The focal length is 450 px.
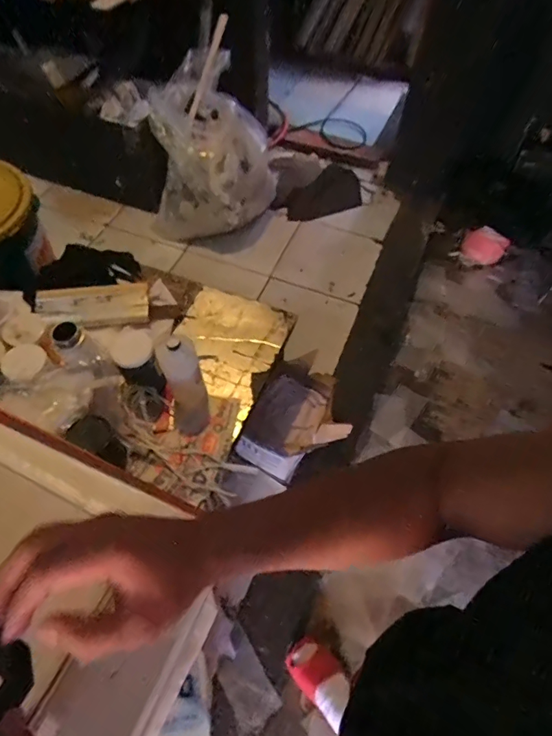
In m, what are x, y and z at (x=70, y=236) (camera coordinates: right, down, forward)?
(-0.952, -0.612, 2.095)

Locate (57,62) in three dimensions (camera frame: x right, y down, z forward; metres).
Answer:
(-0.876, -1.223, 1.807)

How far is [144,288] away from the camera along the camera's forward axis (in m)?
1.29

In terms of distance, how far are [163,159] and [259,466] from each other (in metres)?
1.27

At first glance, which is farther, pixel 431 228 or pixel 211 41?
pixel 431 228

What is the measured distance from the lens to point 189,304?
52.24 inches

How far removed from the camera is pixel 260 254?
1.95m

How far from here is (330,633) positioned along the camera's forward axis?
4.271 ft

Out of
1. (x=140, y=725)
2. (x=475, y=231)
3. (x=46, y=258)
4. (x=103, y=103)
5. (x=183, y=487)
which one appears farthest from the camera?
(x=475, y=231)

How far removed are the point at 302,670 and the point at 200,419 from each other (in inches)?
30.13

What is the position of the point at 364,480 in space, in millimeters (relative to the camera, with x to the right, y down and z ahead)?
(83, 106, 424)

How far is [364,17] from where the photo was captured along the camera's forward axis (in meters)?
2.08

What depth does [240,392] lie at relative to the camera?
3.868ft

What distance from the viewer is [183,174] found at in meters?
1.78

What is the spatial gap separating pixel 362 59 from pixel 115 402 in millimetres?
2308

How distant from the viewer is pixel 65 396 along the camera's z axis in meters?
0.96

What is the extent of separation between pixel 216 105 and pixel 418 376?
1.27m

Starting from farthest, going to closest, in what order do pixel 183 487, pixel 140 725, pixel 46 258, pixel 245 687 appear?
pixel 46 258
pixel 245 687
pixel 183 487
pixel 140 725

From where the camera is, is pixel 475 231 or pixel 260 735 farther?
pixel 475 231

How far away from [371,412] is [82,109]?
1789 millimetres

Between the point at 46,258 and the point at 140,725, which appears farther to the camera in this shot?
the point at 46,258

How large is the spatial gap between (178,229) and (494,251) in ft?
4.93

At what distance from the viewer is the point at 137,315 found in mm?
1288
